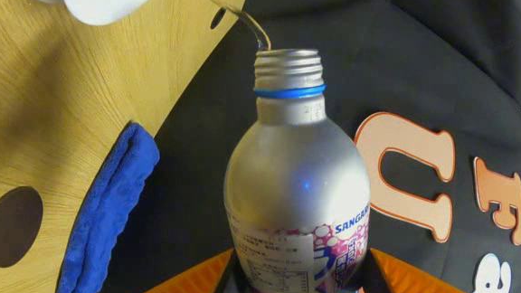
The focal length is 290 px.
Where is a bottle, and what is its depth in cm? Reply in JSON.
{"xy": [296, 191], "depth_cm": 8.9}
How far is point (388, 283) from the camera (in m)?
0.098
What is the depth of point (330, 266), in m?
0.096
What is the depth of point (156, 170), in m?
0.429
